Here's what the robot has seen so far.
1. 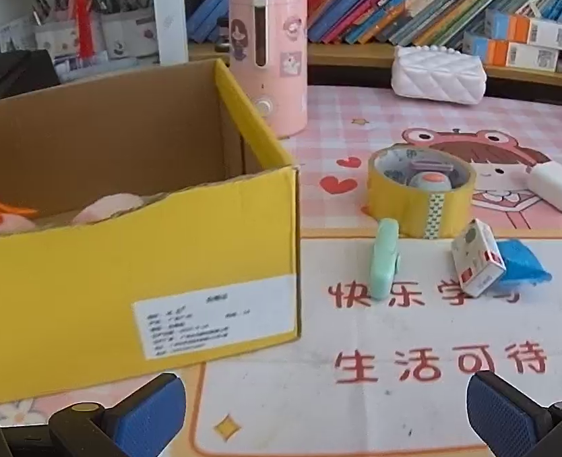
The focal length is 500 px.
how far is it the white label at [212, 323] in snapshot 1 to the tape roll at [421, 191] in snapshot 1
about 18.8cm
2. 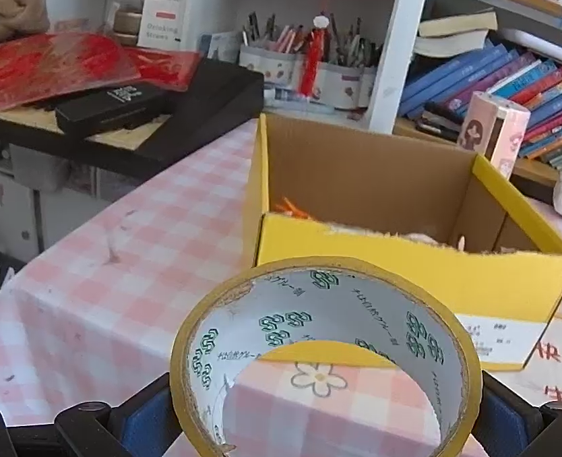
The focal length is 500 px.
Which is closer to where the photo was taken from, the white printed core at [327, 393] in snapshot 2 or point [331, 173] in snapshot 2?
the white printed core at [327, 393] in snapshot 2
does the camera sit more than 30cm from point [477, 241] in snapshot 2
yes
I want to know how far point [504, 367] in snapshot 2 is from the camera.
about 37.5cm
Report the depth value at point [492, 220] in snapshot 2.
about 46.1cm
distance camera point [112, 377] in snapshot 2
about 37.6cm
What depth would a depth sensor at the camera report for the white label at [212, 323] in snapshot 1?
about 27.2cm
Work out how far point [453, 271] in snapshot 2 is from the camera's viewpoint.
about 32.1cm
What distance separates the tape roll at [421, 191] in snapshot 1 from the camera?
about 36.5cm
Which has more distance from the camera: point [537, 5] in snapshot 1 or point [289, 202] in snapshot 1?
point [537, 5] in snapshot 1
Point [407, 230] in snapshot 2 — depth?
about 54.6cm
